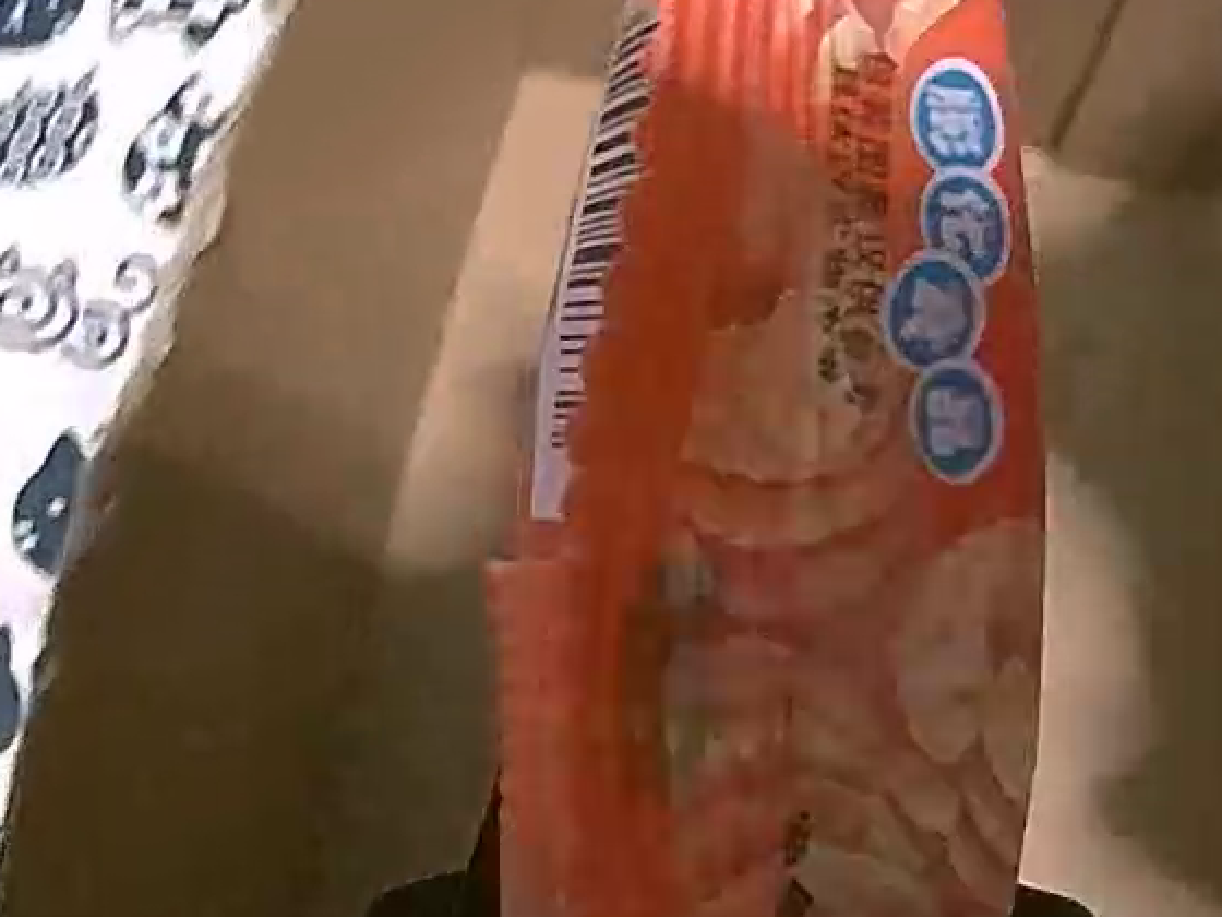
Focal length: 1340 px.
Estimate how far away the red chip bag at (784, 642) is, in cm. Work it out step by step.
Actual span ≈ 2.8 cm
Opposite edges: (497, 638), (1036, 647)
Apparent span = √((1036 − 497)² + (647 − 638)²) = 539 px
Distance = focal length × actual span / apparent span = 1340 × 2.8 / 539 = 7.0 cm
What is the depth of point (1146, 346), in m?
0.284
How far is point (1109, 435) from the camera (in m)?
0.274
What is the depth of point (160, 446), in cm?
14.8
